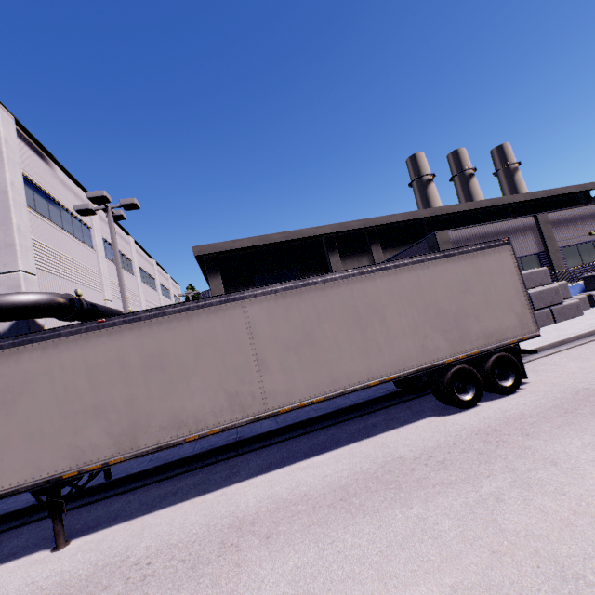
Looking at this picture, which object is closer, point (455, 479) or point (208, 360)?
point (455, 479)

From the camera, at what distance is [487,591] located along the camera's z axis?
291 centimetres

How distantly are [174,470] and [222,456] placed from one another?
4.15 ft

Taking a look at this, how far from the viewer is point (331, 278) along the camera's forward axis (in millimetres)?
7168

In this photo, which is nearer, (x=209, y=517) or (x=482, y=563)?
(x=482, y=563)

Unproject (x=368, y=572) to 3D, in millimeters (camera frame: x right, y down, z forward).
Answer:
(825, 3185, 3449)

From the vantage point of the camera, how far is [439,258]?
7840 mm

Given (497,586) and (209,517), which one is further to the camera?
(209,517)

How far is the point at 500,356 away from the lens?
775cm

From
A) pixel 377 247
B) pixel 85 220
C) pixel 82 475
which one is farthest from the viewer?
pixel 377 247

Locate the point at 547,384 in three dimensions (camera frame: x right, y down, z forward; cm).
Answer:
(656, 228, 782)

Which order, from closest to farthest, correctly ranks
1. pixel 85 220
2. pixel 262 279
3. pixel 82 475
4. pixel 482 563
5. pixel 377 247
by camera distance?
pixel 482 563 < pixel 82 475 < pixel 85 220 < pixel 262 279 < pixel 377 247

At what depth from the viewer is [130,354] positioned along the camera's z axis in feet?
19.9

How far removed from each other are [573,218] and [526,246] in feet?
16.0

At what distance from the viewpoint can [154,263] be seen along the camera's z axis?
3600 cm

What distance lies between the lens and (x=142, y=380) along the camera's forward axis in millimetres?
6047

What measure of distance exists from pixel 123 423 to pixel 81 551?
2.14 m

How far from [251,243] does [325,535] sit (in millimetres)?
21231

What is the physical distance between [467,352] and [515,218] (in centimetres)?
1715

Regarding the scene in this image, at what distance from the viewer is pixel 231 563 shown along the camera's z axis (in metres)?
4.10

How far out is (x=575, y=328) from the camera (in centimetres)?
1245

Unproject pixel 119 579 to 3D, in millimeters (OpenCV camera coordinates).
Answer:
(-2585, 4098, 4320)

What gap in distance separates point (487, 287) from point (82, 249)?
20806 millimetres
